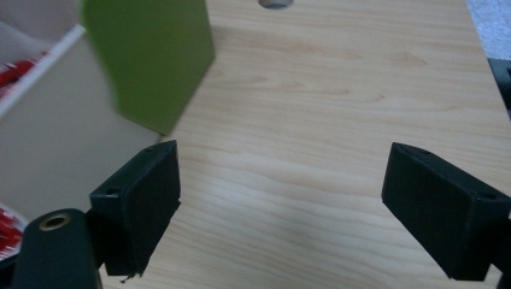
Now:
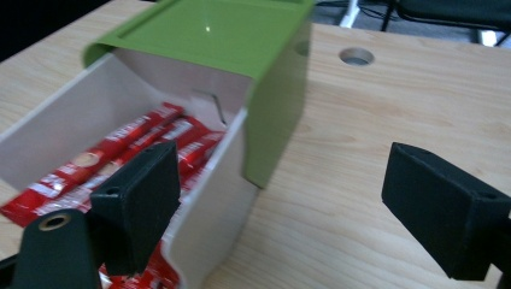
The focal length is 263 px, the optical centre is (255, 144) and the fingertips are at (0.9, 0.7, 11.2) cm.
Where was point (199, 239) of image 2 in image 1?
[45, 174]
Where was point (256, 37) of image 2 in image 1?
out of view
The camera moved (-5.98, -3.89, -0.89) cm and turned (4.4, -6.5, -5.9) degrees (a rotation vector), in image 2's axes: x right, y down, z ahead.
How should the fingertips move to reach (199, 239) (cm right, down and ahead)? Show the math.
Same point in image 1: (45, 174)
Lens distortion: small
Corrected for the turn = (45, 174) rotated by (-4.4, 6.5, 5.9) degrees = (86, 173)
Disparity in x = 86 - 199 = -113 px
Pixels from centre = 86 - 255 = -169 px
Depth = (focal length * move right - pixels from centre * move ahead) / disparity = (263 * (-5.98) - (-169) * (-0.89)) / (-113) = (-1572.74 - 150.41) / (-113) = -1723.15 / (-113) = 15.2 cm
Right of the camera = (x - centre x) * depth / focal length = (199 - 255) * 15.2 / 263 = -3.2 cm
Down from the camera = (y - centre y) * depth / focal length = (239 - 144) * 15.2 / 263 = 5.5 cm
Offset = (right, down, depth) - fingertips = (-3.2, 5.5, 15.2) - (0.9, 0.7, 11.2) = (-4.1, 4.8, 4.0) cm
Between the fingers? no
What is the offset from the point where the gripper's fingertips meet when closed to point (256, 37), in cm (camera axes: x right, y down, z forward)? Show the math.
Same point in image 1: out of view, so can't triangulate
Depth: about 19.1 cm
Right of the camera = (x - centre x) * depth / focal length = (256 - 255) * 19.1 / 263 = 0.1 cm
Down from the camera = (y - centre y) * depth / focal length = (37 - 144) * 19.1 / 263 = -7.8 cm
Offset = (right, down, depth) - fingertips = (0.1, -7.8, 19.1) - (0.9, 0.7, 11.2) = (-0.8, -8.5, 7.9) cm
Between the fingers? no
